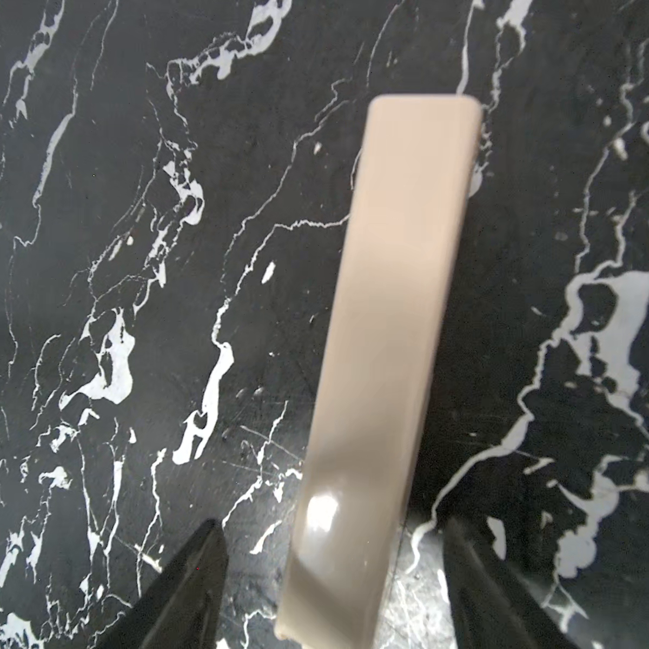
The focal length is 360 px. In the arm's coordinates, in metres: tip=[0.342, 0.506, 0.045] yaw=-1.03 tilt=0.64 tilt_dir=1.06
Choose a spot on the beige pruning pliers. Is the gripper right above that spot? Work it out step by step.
Beige pruning pliers: pixel (388, 366)
Going straight down, the gripper lands at: (340, 534)
Error right in the image: about 0.014 m
Error up in the image: about 0.041 m
Image right, in the arm's axes = (cos(yaw), sin(yaw)) = (cos(-1.03), sin(-1.03)) = (0.515, -0.857)
Image up, in the arm's axes = (-sin(yaw), cos(yaw)) = (0.857, 0.515)
Move = error right * image right + error up * image up = 0.014 * (0.515, -0.857) + 0.041 * (0.857, 0.515) = (0.042, 0.009) m
New position = tip + move = (0.342, 0.506) + (0.042, 0.009) = (0.384, 0.515) m
Distance to move = sqrt(0.042^2 + 0.009^2) = 0.043 m
Lined up (within 0.02 m)? 0.043 >= 0.02, so no
